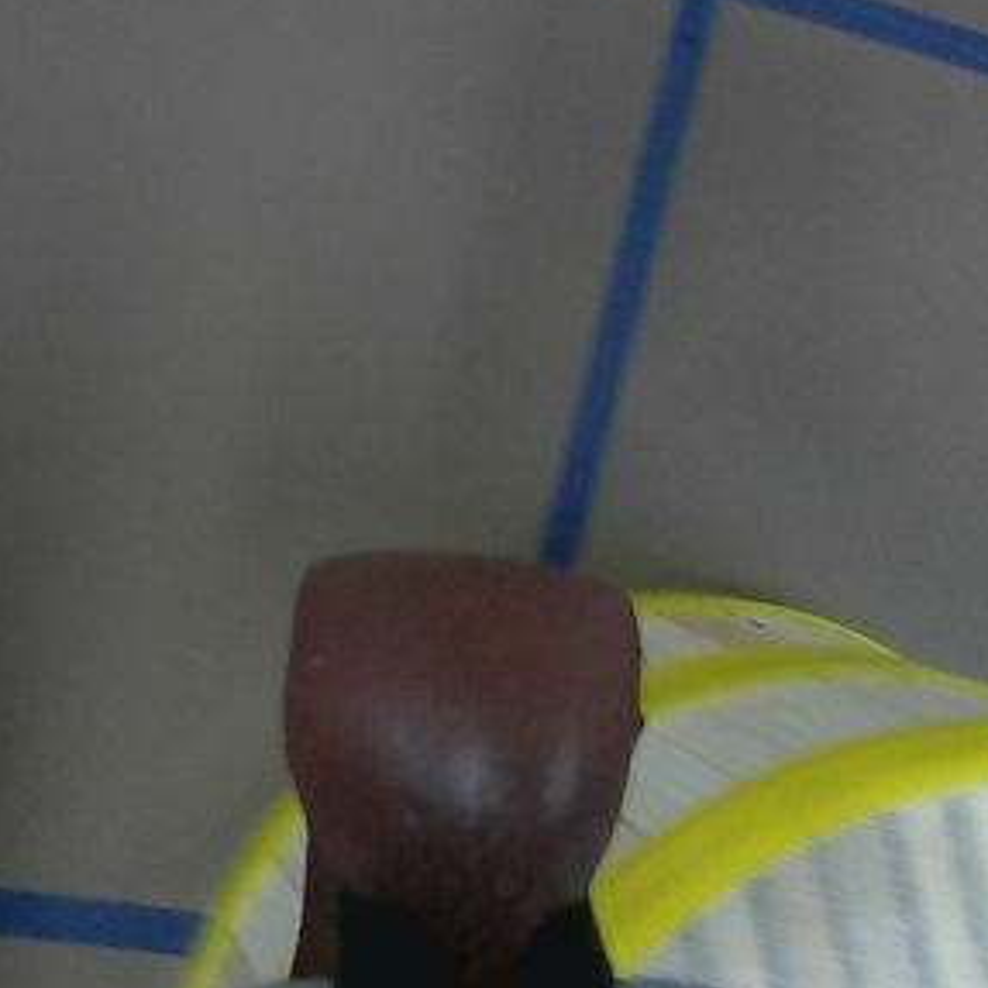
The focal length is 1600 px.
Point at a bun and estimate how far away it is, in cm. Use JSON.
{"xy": [463, 721], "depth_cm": 14.7}
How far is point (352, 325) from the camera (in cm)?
35.4
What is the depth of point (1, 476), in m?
0.335
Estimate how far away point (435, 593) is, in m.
0.160
